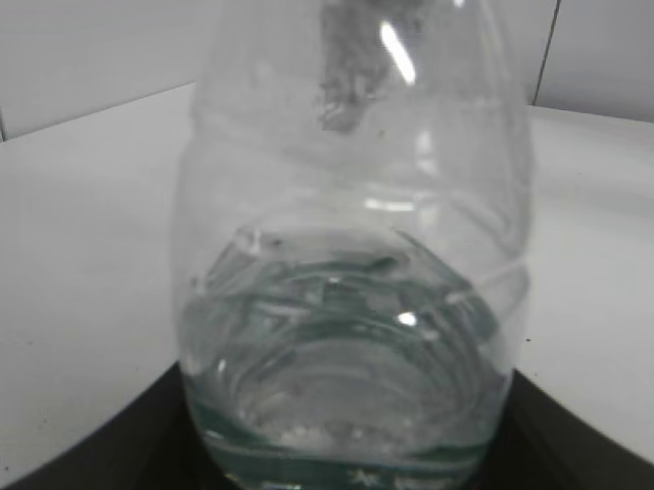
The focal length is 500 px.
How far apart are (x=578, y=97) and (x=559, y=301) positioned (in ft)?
1.45

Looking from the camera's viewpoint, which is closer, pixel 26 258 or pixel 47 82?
pixel 26 258

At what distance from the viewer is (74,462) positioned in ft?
0.23

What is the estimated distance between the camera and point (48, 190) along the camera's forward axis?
0.32m

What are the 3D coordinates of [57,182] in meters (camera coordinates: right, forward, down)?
(-0.176, 0.331, -0.030)

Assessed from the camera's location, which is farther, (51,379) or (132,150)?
(132,150)

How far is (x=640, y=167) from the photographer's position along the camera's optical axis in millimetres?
420

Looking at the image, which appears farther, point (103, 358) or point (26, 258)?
point (26, 258)

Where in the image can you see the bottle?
(353, 265)

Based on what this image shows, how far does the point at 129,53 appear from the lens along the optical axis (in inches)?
19.74

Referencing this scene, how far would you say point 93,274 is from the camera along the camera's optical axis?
0.796ft

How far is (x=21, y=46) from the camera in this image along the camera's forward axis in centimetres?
39.6

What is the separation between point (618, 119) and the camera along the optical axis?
0.56 metres

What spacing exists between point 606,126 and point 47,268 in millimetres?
526

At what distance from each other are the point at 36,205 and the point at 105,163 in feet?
0.24

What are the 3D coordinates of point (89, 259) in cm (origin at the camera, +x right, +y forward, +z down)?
(-11.9, 25.3, 1.6)

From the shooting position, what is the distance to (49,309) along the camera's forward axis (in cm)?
21.7

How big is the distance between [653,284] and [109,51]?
474mm
